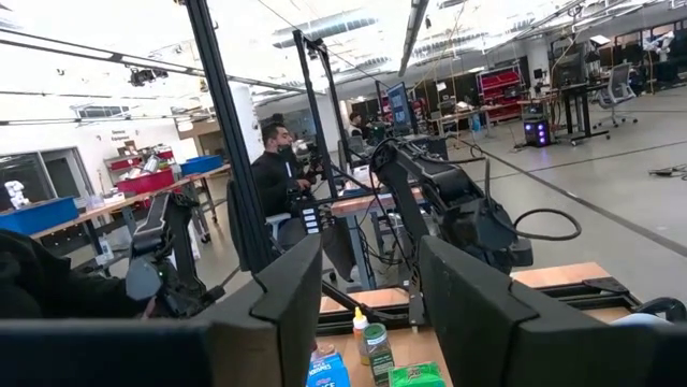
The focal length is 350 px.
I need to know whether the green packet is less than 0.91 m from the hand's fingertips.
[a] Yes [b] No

a

